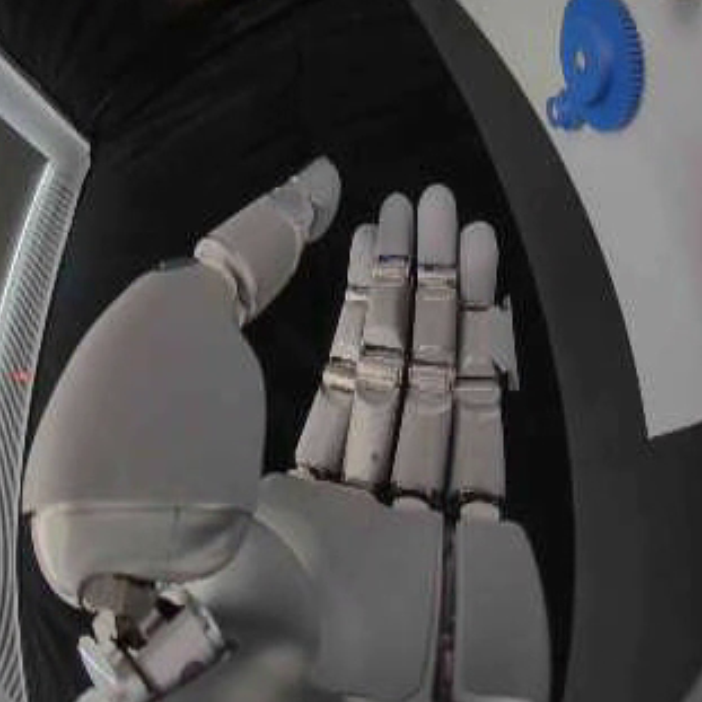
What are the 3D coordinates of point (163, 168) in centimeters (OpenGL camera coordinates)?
(-60.1, 47.9, -79.1)

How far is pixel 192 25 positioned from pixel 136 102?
454 millimetres

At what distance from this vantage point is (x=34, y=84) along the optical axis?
26.72 inches

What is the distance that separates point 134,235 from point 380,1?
0.987m

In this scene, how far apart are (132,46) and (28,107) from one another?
66.0 centimetres

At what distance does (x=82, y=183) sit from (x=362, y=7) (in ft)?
4.501

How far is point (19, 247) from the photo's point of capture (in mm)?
739

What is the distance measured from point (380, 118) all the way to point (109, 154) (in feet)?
4.016

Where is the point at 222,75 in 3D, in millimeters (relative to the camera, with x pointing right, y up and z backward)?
(-415, 767, -811)

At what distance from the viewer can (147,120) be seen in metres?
0.901

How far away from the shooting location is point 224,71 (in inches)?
32.05

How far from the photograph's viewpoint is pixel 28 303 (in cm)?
76.9

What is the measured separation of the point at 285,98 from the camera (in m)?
0.704

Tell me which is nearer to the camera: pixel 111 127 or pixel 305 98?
pixel 305 98

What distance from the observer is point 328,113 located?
65.2cm

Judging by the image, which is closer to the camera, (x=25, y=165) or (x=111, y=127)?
(x=25, y=165)

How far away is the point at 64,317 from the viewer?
0.802 m

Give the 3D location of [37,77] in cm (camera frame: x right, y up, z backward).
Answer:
(-141.1, 100.4, -65.1)

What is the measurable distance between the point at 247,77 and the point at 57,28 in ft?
2.967

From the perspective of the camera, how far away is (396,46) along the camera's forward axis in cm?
63.9
